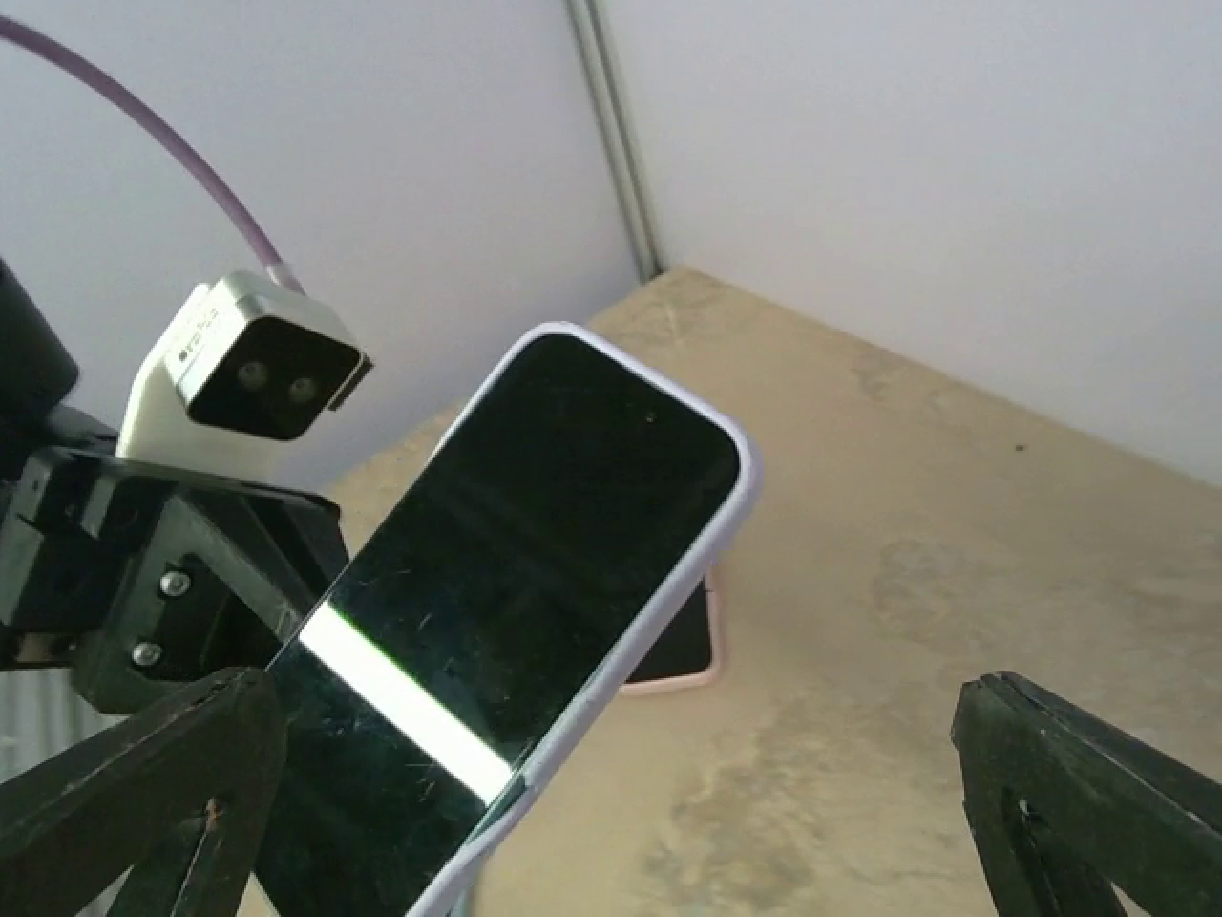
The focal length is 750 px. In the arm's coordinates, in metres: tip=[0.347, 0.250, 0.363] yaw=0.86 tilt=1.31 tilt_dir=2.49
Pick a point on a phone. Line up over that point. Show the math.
Phone: pixel (579, 497)
Going straight down, the gripper lands: below the picture
Gap right in the picture ≈ -0.016 m
Gap up in the picture ≈ 0.072 m
Picture right, in the arm's axes = (cos(yaw), sin(yaw)) = (cos(0.86), sin(0.86)) = (0.652, 0.758)
Picture up, in the arm's axes = (-sin(yaw), cos(yaw)) = (-0.758, 0.652)
Move = gap right × picture right + gap up × picture up = -0.016 × (0.652, 0.758) + 0.072 × (-0.758, 0.652) = (-0.065, 0.035) m
Target = tip + move = (0.347, 0.250) + (-0.065, 0.035) = (0.282, 0.285) m
Distance to move = √((-0.065)² + 0.035²) = 0.074 m
Lined up before the move (within 0.02 m)? 0.074 ≥ 0.02, so no
